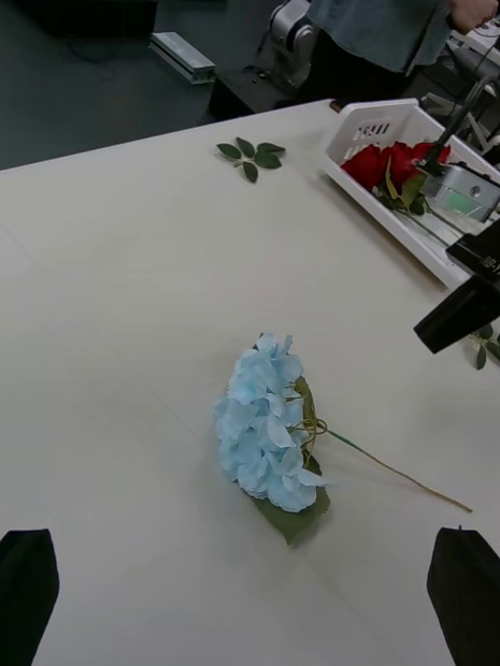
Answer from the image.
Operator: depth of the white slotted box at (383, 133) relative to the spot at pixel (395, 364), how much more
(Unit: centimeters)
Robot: 27.2 centimetres
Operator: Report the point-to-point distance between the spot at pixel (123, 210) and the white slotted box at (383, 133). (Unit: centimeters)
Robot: 56.2 centimetres
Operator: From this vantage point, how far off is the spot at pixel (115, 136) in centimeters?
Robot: 187.8 centimetres
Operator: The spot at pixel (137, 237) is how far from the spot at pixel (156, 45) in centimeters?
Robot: 248.9 centimetres
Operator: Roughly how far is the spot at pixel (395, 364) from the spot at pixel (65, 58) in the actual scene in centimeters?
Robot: 237.5 centimetres
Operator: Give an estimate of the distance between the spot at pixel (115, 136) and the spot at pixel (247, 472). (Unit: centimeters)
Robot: 191.7 centimetres
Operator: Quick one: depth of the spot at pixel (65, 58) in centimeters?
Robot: 208.8 centimetres
